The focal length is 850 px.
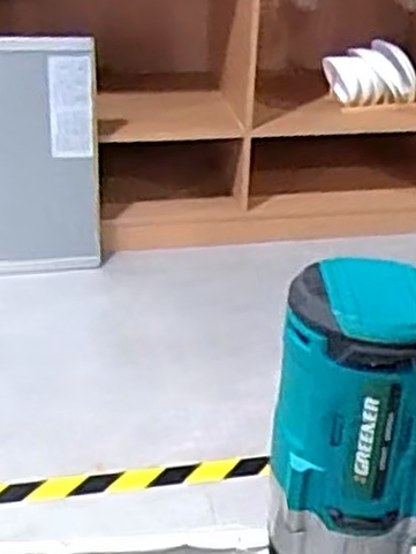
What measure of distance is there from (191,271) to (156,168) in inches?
10.26

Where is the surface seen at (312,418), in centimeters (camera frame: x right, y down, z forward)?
(3.5, 4.7, 28.6)

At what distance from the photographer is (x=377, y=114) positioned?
2.241 meters

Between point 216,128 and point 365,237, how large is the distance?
0.531 meters

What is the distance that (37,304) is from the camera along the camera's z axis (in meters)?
1.822

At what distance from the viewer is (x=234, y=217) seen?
218.5cm

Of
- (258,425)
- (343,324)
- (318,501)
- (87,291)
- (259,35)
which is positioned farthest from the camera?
(259,35)

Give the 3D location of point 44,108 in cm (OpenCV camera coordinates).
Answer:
(-33.7, -34.7, 174.1)

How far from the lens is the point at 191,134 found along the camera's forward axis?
208.4 centimetres

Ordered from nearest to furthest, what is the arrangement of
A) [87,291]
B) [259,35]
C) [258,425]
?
[258,425]
[87,291]
[259,35]

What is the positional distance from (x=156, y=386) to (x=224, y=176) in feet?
2.234

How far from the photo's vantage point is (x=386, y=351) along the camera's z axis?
265mm

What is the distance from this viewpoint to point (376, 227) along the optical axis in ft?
7.656

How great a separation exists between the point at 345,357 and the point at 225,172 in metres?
1.886

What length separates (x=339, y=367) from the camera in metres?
0.272

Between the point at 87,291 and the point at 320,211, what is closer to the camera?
the point at 87,291

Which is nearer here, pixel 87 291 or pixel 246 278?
pixel 87 291

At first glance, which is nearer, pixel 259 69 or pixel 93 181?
pixel 93 181

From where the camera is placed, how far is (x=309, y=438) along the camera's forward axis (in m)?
0.289

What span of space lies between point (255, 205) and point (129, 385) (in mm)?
751

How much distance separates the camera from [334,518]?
293 mm

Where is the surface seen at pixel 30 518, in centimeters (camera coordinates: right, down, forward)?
(-27.2, 37.1, 132.0)

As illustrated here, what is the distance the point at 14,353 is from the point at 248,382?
18.17 inches
